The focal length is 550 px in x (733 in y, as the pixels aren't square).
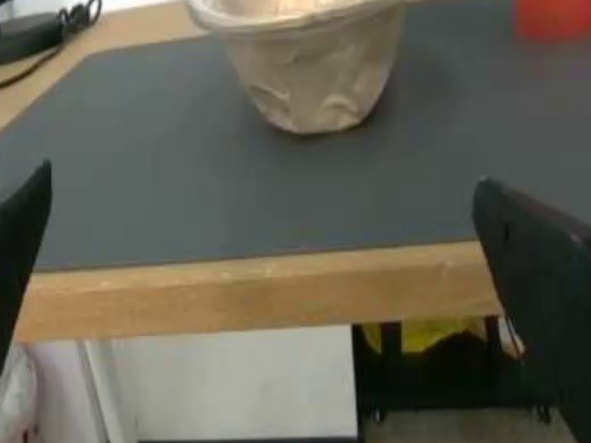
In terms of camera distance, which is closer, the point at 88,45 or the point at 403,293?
the point at 403,293

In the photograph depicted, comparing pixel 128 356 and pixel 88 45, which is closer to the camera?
pixel 88 45

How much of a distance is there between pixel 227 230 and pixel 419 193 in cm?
9.4

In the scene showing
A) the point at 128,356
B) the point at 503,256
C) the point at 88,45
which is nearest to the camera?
the point at 503,256

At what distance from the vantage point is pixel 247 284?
0.794 ft

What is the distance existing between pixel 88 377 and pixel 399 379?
0.64 meters

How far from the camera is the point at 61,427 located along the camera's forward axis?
1104 mm

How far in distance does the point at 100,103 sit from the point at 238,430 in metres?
0.78

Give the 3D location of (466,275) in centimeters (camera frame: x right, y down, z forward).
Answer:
(6.9, 1.6, 23.5)

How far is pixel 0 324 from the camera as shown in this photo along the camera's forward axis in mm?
97

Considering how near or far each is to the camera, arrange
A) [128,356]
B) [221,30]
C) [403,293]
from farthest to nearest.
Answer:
[128,356] > [221,30] > [403,293]

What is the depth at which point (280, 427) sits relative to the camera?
111.7cm

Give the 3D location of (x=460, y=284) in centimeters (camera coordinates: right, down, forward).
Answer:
(6.7, 1.9, 23.7)

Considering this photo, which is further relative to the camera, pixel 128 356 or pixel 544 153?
pixel 128 356

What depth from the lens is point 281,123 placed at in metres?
0.33

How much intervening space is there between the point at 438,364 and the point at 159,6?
2.610 feet

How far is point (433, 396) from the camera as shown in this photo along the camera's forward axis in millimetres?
1150

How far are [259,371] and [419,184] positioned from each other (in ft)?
2.75

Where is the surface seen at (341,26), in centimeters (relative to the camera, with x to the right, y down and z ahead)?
(2.2, -7.2, 27.3)

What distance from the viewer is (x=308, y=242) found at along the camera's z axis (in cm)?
25.4

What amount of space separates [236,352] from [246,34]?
0.84 meters

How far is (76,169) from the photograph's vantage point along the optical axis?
0.35 m

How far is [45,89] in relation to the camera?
52.3 cm
